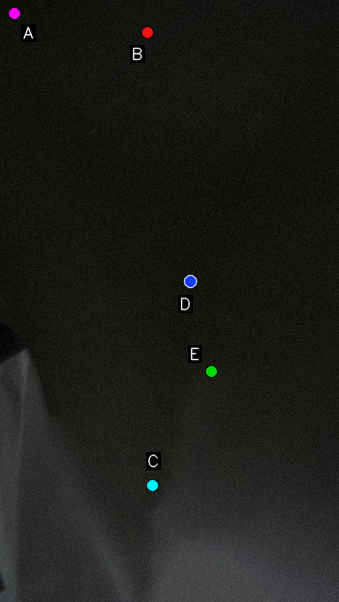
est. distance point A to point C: 4 inches
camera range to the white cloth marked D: 3 inches
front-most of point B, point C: Point B
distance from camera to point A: 3 inches
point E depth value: 3 inches
